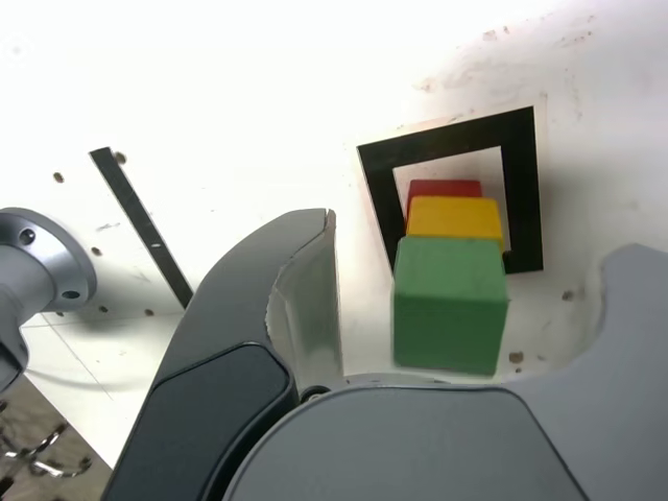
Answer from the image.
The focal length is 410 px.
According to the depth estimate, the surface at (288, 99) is 9.4 in from the camera.
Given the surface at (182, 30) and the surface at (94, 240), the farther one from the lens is the surface at (94, 240).
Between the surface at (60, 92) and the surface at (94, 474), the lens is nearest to the surface at (60, 92).
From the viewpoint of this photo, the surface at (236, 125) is 10.0 in away.
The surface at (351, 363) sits 13.7 in from the camera.
